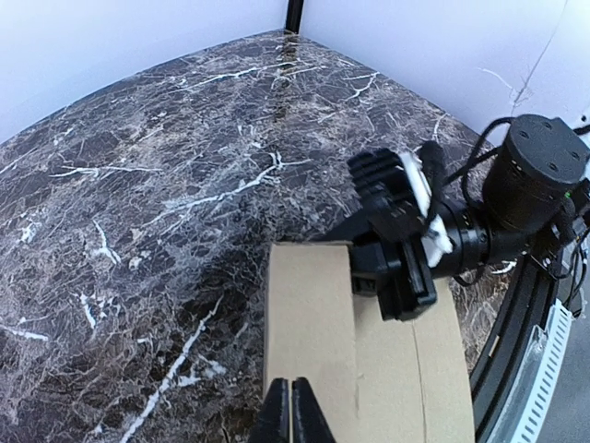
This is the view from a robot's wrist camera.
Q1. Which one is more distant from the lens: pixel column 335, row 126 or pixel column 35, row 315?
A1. Pixel column 335, row 126

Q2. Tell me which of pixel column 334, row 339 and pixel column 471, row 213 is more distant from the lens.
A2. Pixel column 471, row 213

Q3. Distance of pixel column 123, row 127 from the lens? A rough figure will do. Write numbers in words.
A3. Forty-two centimetres

